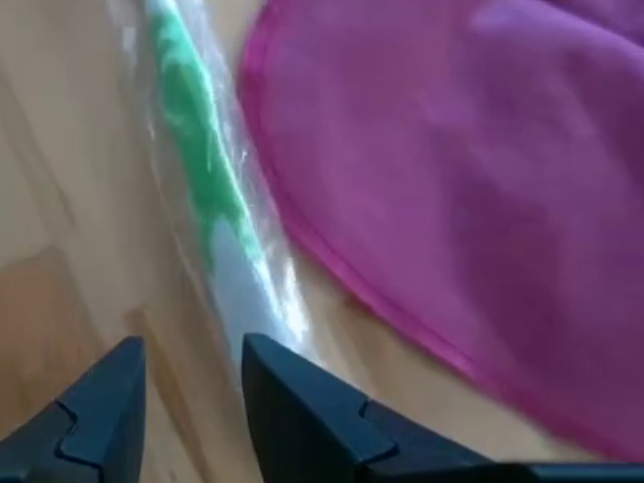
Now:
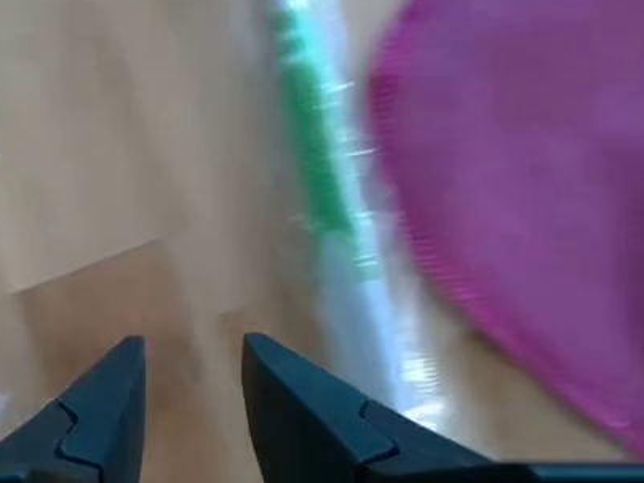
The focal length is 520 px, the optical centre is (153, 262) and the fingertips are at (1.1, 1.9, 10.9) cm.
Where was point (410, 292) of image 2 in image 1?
[290, 270]
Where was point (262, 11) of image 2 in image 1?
[141, 12]
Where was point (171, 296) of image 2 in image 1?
[73, 301]
